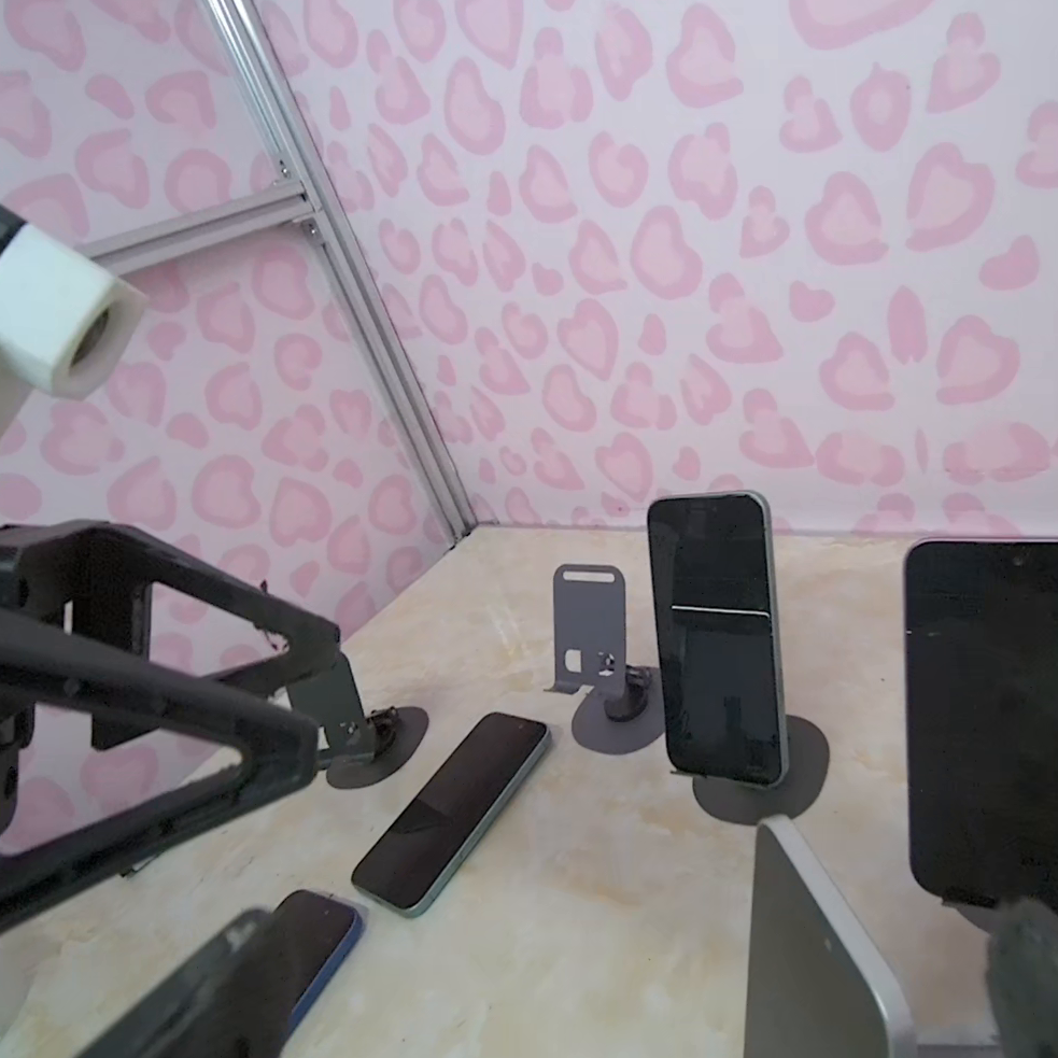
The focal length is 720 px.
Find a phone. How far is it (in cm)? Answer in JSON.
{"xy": [708, 535], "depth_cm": 38.0}
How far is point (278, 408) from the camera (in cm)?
78.9
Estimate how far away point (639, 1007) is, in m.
0.34
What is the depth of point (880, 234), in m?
0.53
